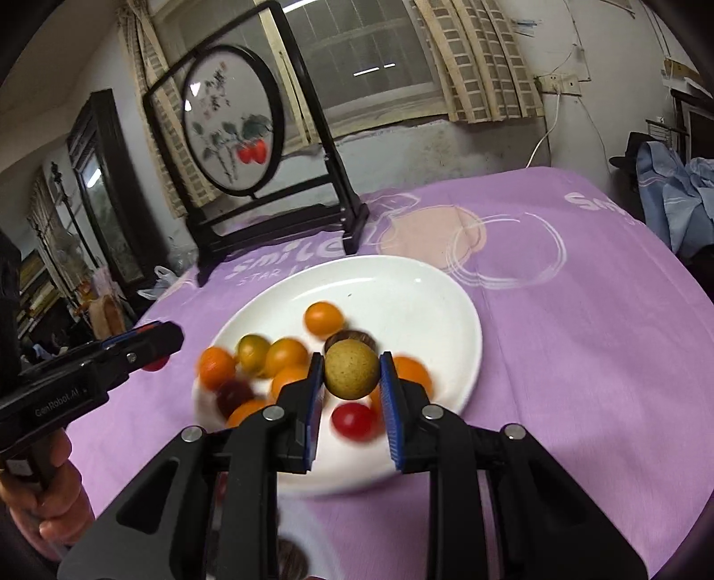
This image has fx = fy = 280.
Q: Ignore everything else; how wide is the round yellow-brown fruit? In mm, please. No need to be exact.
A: 23 mm
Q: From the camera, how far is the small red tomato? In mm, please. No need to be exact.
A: 155 mm
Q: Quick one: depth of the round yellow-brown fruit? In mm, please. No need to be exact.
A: 107 mm
